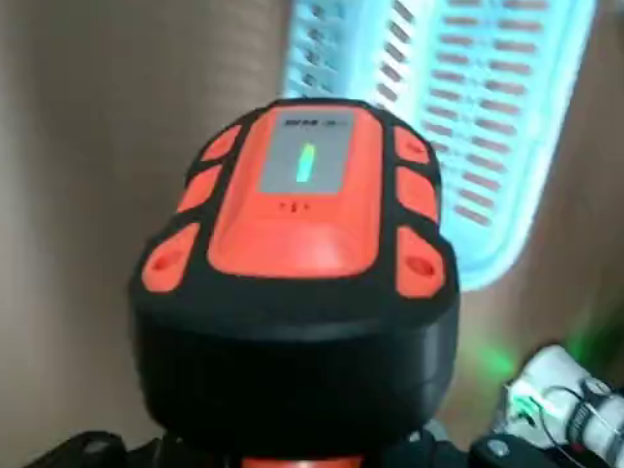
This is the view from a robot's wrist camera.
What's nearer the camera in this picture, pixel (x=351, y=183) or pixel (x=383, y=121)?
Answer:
pixel (x=351, y=183)
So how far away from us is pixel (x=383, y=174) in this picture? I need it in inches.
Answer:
3.9
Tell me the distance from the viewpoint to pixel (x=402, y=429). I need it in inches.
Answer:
3.1
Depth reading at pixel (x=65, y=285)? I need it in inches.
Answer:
19.0
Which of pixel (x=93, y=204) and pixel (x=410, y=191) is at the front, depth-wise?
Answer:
pixel (x=410, y=191)
